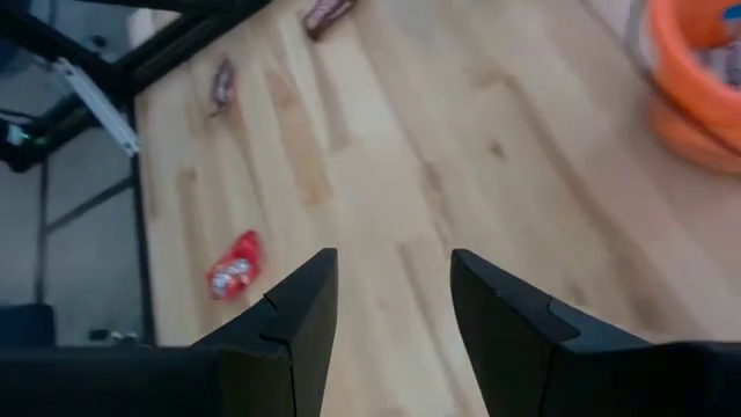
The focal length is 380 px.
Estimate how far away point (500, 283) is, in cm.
8.2
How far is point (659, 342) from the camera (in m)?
0.28
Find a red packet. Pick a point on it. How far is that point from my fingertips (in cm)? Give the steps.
Where the fingertips would meet: pixel (405, 270), depth ≈ 10.9 cm
Red packet: pixel (233, 273), depth ≈ 42.1 cm
Ahead = object depth − fingertip depth = 42.1 − 10.9 = 31.2 cm
Right of the fingertips ≈ -16.1 cm
Down from the fingertips ≈ 5.8 cm
Distance = √(ahead² + right² + down²) = √(31.2² + (-16.1)² + 5.8²) = 35.6 cm
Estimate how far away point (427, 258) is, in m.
0.36
